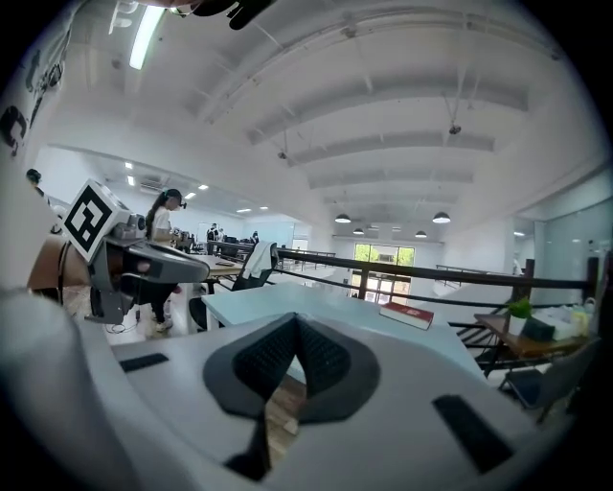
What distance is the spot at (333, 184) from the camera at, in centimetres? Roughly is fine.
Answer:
482
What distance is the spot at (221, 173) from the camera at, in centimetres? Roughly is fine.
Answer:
277
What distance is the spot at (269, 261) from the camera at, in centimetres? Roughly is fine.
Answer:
140
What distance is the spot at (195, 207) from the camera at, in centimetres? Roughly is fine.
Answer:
492
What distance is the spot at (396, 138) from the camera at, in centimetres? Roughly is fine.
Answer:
262
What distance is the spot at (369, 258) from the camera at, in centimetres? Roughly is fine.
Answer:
596
